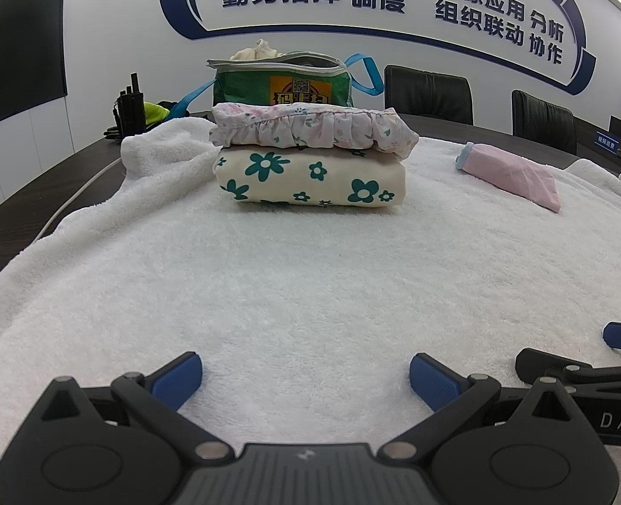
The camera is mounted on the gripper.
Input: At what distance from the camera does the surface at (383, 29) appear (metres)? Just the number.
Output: 1.95
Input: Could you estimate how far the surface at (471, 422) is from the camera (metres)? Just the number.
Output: 0.07
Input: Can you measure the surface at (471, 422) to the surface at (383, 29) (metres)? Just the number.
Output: 2.63
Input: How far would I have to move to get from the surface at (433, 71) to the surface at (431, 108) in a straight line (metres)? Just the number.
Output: 1.04
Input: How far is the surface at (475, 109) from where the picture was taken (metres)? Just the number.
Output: 2.24
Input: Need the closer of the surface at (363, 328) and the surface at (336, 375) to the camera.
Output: surface at (336, 375)
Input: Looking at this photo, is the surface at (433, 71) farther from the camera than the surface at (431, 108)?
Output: yes
